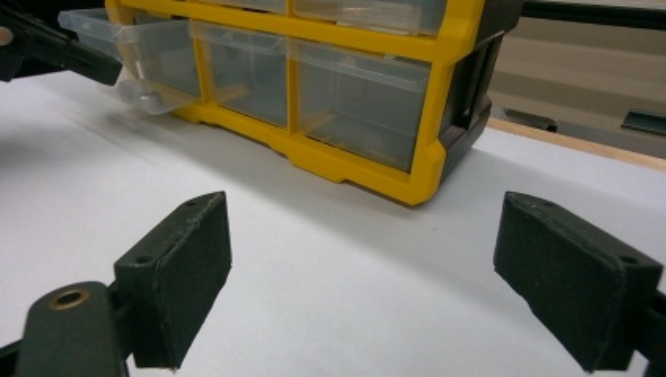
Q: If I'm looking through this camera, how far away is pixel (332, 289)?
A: About 196 mm.
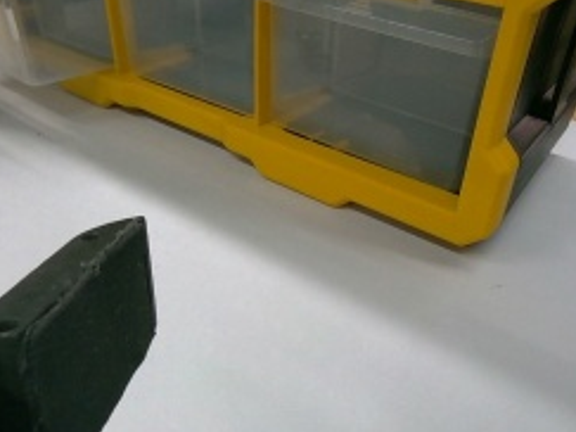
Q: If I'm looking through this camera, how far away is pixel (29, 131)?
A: About 327 mm.
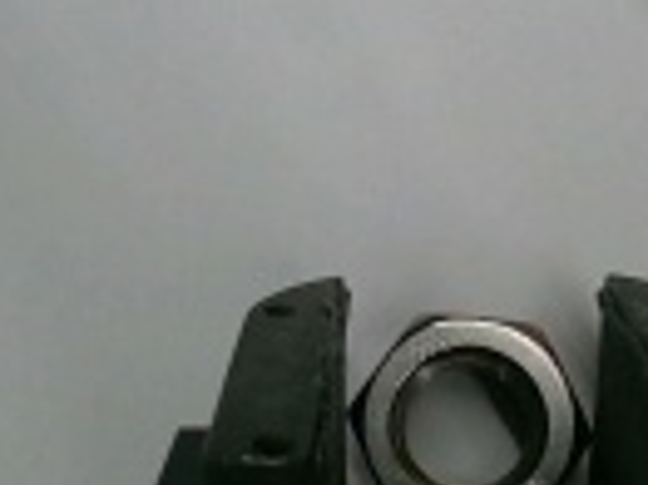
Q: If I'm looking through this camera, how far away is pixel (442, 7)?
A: About 125 mm.
